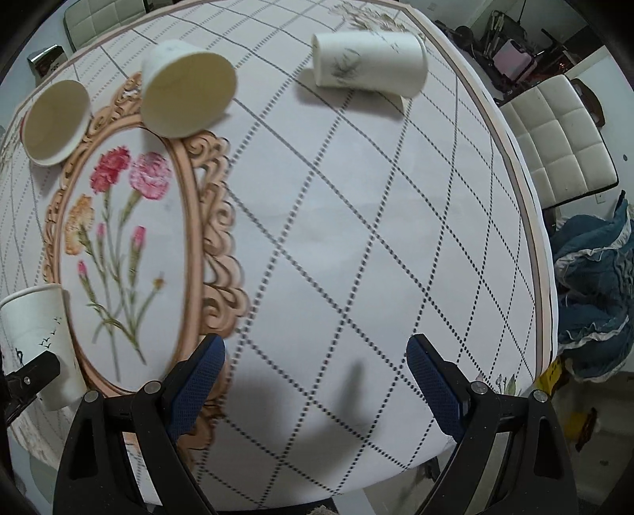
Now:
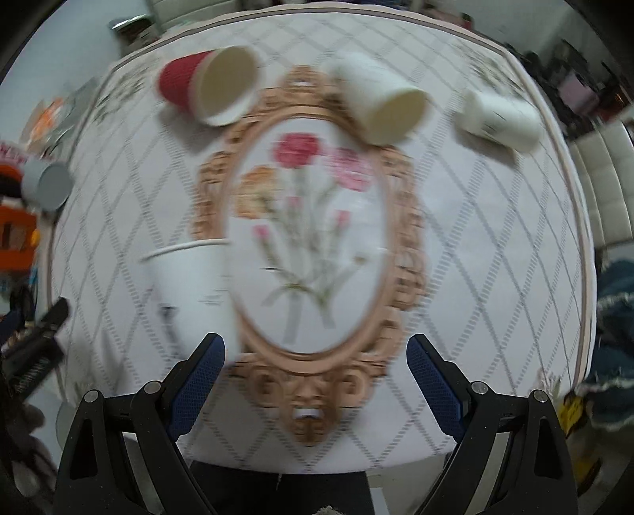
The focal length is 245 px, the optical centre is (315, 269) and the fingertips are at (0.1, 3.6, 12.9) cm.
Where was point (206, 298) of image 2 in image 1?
[45, 341]
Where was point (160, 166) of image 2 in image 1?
[26, 213]
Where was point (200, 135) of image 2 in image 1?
[49, 176]
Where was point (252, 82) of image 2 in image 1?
[87, 109]
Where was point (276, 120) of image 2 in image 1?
[99, 142]
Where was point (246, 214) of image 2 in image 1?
[71, 250]
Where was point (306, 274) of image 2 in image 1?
[114, 306]
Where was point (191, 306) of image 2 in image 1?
[34, 350]
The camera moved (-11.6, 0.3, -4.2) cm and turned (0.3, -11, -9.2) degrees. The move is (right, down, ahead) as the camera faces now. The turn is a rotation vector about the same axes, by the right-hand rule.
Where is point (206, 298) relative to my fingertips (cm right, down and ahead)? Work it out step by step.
Same point in image 1: (45, 341)
Lens distortion: too large to triangulate
Depth by eye ≈ 15.1 cm
Right of the camera ≈ -7.2 cm
Down from the camera ≈ 1.9 cm
Offset = (right, down, depth) - fingertips = (-7.2, 1.9, 15.1) - (0.1, 3.6, 12.9) = (-7.3, -1.7, 2.2) cm
If I closed now, would that point be between the fingertips? no
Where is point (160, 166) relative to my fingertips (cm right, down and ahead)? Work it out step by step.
Same point in image 1: (26, 213)
Lens distortion: too large to triangulate
Depth by eye ≈ 21.9 cm
Right of the camera ≈ -17.6 cm
Down from the camera ≈ -11.7 cm
Offset = (right, down, depth) - fingertips = (-17.6, -11.7, 21.9) - (0.1, 3.6, 12.9) = (-17.7, -15.3, 9.0) cm
If I closed now, would that point be between the fingertips? no
